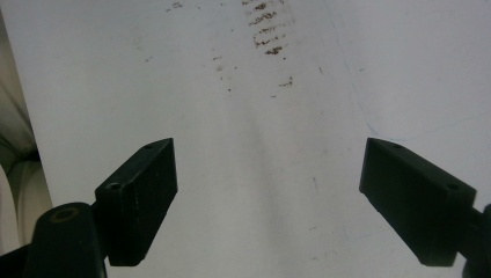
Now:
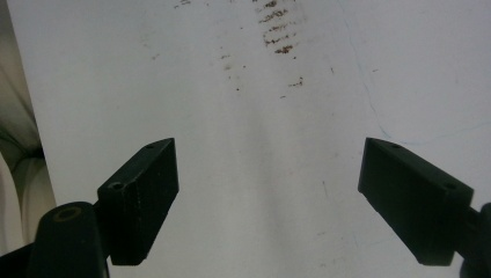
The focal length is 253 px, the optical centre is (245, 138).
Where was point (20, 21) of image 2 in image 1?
[13, 25]
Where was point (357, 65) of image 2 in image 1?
[344, 65]
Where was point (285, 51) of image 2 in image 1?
[275, 52]
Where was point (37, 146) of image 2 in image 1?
[32, 149]
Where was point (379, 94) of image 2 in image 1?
[366, 92]
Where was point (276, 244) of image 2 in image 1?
[269, 240]
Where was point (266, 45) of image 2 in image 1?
[257, 47]
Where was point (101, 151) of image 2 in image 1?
[96, 152]
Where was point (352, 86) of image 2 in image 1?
[340, 85]
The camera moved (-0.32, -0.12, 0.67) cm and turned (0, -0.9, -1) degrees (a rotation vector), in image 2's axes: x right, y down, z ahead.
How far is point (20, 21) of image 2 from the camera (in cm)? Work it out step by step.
Same point in image 1: (13, 25)
Lens distortion: small
Without the rotation = (13, 25) rotated by (0, 0.9, 1) degrees = (22, 23)
Parallax in x = 22 − 20 = 2 px, too small to triangulate
Depth by eye ≈ 23.7 cm
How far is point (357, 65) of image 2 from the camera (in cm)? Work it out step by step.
Same point in image 1: (344, 65)
Lens distortion: small
Without the rotation = (344, 65) rotated by (0, 0.9, 1) degrees = (350, 66)
Parallax in x = 350 − 357 = -7 px, too small to triangulate
Depth by eye ≈ 22.9 cm
